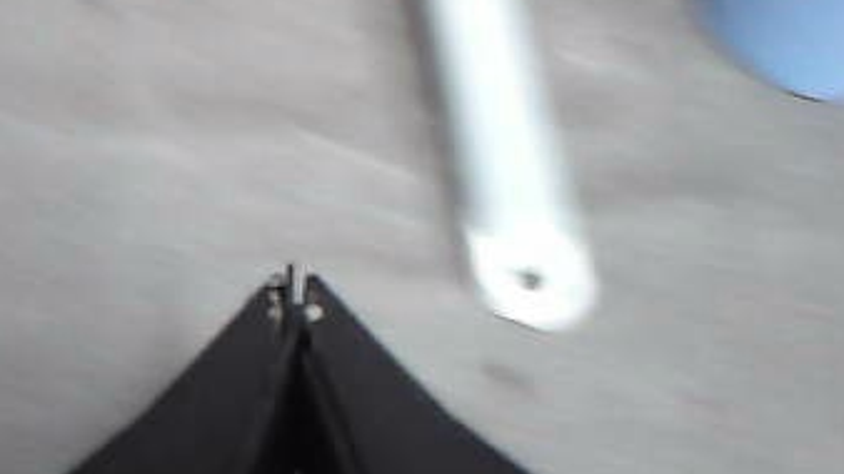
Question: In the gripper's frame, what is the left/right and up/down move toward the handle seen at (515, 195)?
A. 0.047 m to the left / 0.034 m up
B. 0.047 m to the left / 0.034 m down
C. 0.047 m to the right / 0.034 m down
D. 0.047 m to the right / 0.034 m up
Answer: C.

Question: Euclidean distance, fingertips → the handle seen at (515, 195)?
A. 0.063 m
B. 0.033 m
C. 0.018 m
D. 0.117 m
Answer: D.

